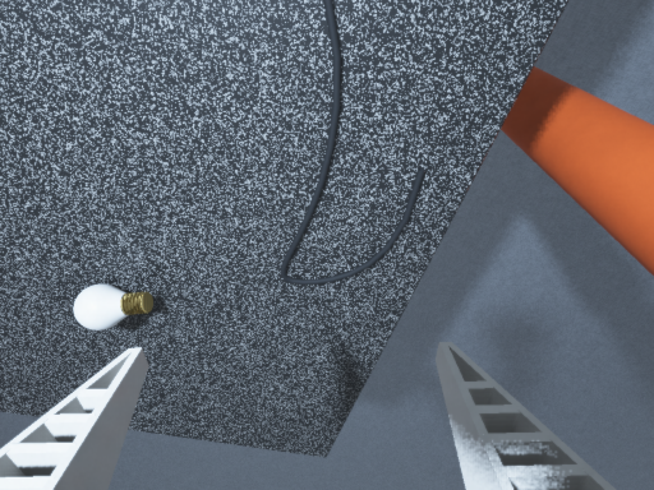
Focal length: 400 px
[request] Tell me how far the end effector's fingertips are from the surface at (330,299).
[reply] 205 mm
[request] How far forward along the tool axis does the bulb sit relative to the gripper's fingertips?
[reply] 139 mm
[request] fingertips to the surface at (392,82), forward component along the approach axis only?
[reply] 159 mm
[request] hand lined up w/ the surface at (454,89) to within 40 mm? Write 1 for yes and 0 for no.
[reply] 0
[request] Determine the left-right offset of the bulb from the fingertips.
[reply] left 147 mm
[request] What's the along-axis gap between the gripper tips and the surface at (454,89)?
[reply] 158 mm
